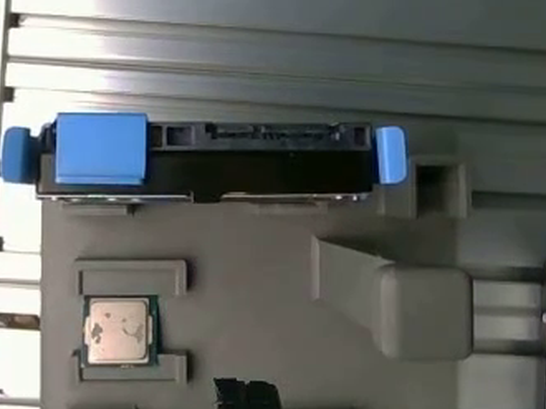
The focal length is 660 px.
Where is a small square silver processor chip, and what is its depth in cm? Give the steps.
Pixel: (118, 330)
Edge pixels: (117, 298), (117, 365)
Apparent span = 365 - 298 = 67 px
True span ~ 3.2 cm
Distance = focal length * true span / apparent span = 660 * 3.2 / 67 = 31.5 cm
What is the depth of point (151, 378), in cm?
32.8
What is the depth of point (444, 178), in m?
0.323
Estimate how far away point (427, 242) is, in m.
0.346
